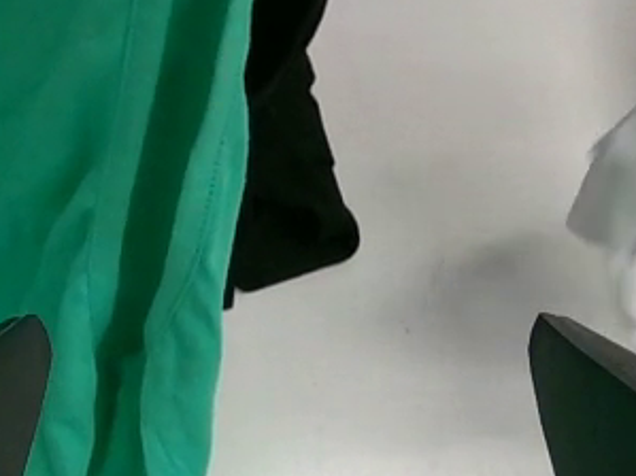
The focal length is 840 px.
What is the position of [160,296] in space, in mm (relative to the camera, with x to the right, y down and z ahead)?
(-50, 18, 263)

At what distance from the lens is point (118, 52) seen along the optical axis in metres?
0.214

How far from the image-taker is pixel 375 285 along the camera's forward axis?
0.460m

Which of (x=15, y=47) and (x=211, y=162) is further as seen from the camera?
(x=15, y=47)

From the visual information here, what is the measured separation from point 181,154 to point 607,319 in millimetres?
336

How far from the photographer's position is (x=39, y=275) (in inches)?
11.59

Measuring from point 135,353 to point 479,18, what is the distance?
391mm

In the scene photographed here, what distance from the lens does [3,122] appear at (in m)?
0.299

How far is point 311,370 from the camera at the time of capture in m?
0.429

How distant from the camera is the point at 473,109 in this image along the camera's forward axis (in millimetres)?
537

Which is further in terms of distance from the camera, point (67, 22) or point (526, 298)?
point (526, 298)

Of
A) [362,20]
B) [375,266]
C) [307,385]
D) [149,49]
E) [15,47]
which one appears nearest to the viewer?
[149,49]

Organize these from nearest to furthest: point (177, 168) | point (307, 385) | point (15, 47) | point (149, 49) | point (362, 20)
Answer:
point (149, 49), point (177, 168), point (15, 47), point (307, 385), point (362, 20)

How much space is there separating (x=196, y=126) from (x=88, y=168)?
50mm

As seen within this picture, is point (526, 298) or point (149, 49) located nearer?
point (149, 49)

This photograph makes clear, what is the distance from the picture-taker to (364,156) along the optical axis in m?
0.498

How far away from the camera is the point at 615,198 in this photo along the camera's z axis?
0.306m

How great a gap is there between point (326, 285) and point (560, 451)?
1.044 ft

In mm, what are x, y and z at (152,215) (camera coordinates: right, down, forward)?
(-49, -7, 247)

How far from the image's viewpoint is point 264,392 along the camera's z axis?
41.8 cm

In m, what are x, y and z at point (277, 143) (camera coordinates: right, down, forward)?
(-0.022, -0.050, 0.441)

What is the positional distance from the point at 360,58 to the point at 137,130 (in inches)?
12.81

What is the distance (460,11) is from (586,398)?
490 mm
